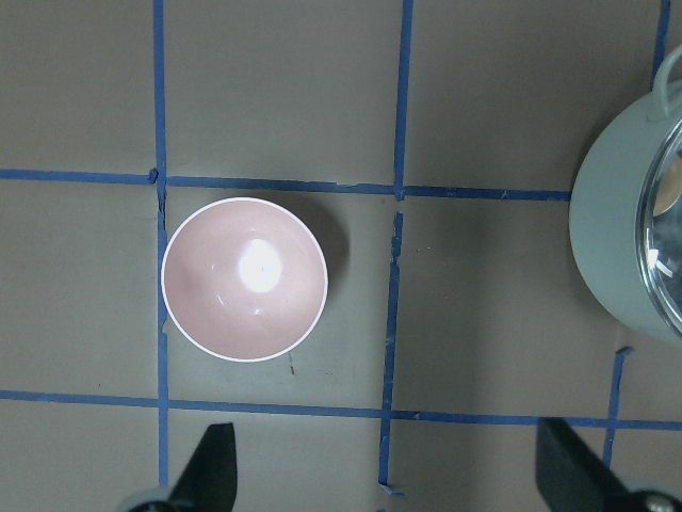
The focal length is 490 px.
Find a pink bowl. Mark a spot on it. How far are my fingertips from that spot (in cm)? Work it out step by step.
Where the fingertips would meet: pixel (382, 434), depth ≈ 16.0 cm
Pink bowl: pixel (245, 267), depth ≈ 50.5 cm
Ahead = object depth − fingertip depth = 50.5 − 16.0 = 34.5 cm
Right of the fingertips ≈ -11.4 cm
Down from the fingertips ≈ -4.6 cm
Distance = √(ahead² + right² + down²) = √(34.5² + (-11.4)² + (-4.6)²) = 36.6 cm
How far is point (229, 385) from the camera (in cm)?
52.9
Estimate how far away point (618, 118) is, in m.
0.44
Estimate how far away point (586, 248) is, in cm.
44.7
